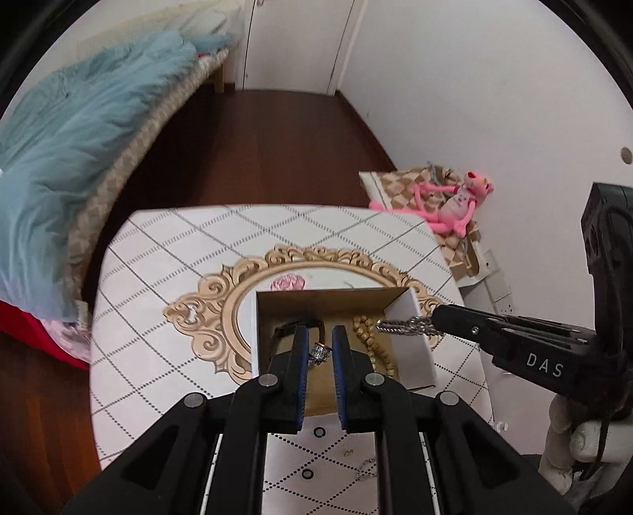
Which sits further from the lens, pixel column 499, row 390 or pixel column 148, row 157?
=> Pixel column 148, row 157 is the more distant one.
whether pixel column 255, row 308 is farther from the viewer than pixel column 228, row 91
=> no
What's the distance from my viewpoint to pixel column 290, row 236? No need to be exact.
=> The depth is 36 cm.
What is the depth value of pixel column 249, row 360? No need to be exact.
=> It's about 26 cm away.
